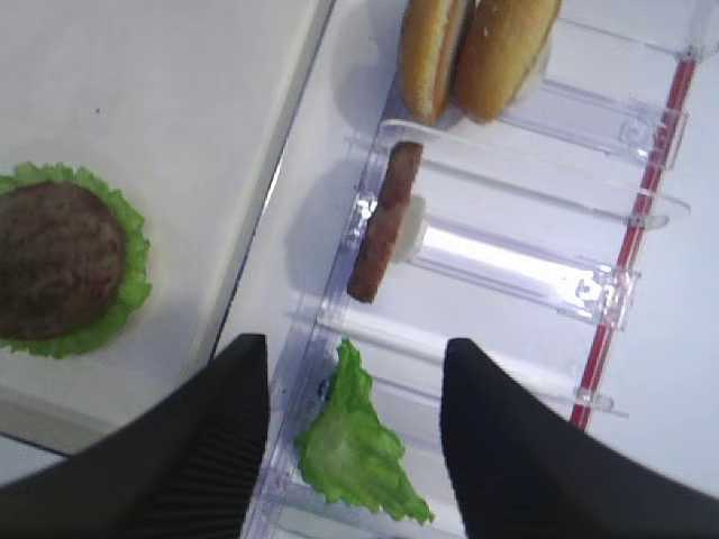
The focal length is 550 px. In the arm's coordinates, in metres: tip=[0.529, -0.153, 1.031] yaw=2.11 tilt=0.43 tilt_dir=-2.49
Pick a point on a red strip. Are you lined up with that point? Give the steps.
Red strip: at (688, 66)
Where the gripper would land: (377, 309)
Offset right in the image ≈ 0.198 m
Offset up in the image ≈ 0.155 m
Image right, in the arm's axes = (cos(yaw), sin(yaw)) = (cos(2.11), sin(2.11)) = (-0.513, 0.858)
Image up, in the arm's axes = (-sin(yaw), cos(yaw)) = (-0.858, -0.513)
Move = offset right * image right + offset up * image up = 0.198 * (-0.513, 0.858) + 0.155 * (-0.858, -0.513) = (-0.235, 0.090) m
New position = tip + move = (0.529, -0.153) + (-0.235, 0.090) = (0.294, -0.063) m
Distance to move = sqrt((-0.235)^2 + 0.090^2) = 0.252 m
Lined up (within 0.02 m)? 0.252 >= 0.02, so no
